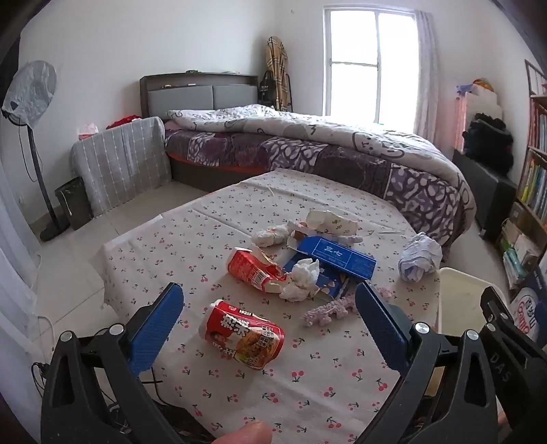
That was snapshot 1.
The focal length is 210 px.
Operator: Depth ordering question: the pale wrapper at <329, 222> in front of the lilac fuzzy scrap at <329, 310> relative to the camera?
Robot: Nope
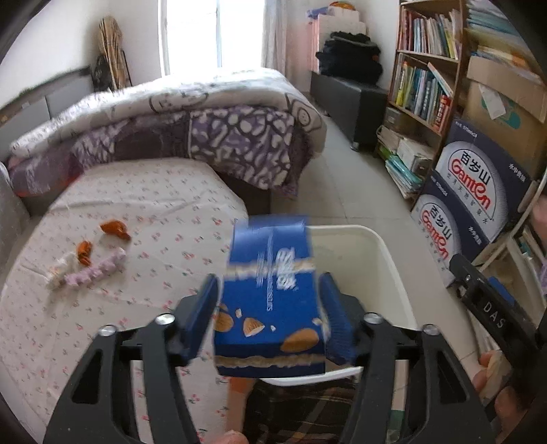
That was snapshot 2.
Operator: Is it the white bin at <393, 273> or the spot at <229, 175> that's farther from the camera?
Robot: The spot at <229, 175>
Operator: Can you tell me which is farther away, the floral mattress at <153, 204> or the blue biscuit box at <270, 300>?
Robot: The floral mattress
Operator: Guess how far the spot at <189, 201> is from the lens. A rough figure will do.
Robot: 37 cm
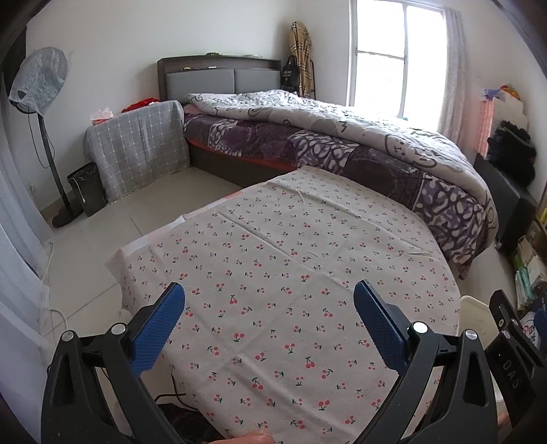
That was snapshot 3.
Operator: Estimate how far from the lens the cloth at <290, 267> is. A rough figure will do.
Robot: 38 cm
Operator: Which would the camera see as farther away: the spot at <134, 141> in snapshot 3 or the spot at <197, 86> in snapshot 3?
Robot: The spot at <197, 86> in snapshot 3
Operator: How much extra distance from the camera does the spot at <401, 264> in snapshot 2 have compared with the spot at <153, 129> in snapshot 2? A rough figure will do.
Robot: 11 cm
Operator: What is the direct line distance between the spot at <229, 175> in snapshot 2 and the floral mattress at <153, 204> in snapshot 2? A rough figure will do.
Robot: 28 cm
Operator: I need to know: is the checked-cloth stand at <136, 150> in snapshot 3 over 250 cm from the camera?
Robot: Nope
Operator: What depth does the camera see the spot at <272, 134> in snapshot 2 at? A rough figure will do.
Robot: 49 cm
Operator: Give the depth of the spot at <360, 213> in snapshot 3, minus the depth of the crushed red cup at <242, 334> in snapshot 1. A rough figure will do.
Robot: 30 cm
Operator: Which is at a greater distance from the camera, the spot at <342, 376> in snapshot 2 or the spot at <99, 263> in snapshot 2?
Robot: The spot at <99, 263> in snapshot 2
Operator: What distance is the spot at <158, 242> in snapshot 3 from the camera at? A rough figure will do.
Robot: 43 cm
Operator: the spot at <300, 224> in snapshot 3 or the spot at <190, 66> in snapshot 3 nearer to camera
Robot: The spot at <300, 224> in snapshot 3
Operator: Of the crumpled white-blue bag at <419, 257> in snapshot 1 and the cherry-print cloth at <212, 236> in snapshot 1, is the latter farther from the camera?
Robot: Yep
